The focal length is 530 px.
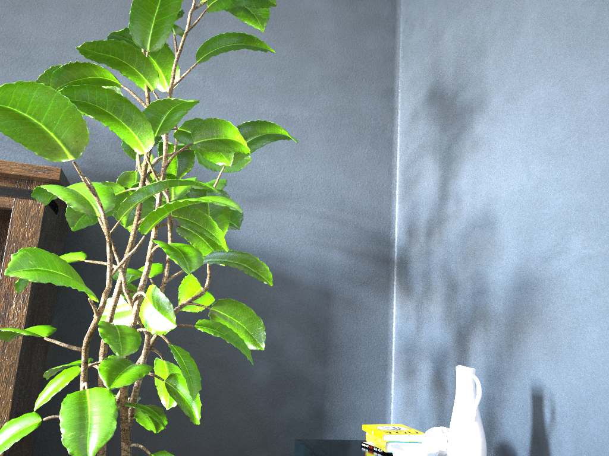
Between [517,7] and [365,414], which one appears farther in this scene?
[365,414]

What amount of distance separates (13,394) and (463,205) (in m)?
1.54

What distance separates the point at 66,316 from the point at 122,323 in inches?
21.9

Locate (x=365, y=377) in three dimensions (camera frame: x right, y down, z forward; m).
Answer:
(0.26, 0.60, 2.22)

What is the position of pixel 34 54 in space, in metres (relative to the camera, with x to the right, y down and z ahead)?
(-1.08, -0.73, 2.11)

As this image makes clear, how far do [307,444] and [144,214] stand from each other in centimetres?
85

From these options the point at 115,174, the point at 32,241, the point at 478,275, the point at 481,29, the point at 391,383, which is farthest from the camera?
the point at 391,383

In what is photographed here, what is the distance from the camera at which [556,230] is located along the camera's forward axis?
4.59ft

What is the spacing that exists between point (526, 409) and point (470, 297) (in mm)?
424

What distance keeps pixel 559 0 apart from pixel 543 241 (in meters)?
0.69

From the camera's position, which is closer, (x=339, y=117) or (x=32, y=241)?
(x=32, y=241)

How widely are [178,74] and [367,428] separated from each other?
1293 millimetres

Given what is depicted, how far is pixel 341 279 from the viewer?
2276 millimetres

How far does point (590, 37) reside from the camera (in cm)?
136

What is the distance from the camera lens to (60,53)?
7.02ft

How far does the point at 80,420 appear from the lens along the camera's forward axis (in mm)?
1004

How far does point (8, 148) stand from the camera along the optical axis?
2019 millimetres

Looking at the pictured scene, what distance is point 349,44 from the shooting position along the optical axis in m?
2.51

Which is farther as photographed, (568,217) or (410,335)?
(410,335)

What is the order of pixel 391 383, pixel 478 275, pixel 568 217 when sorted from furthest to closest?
pixel 391 383 > pixel 478 275 > pixel 568 217

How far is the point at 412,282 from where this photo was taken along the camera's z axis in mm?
2179

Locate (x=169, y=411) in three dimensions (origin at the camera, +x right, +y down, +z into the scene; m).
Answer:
(-0.51, 0.66, 2.00)

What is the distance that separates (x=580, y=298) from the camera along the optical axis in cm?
129
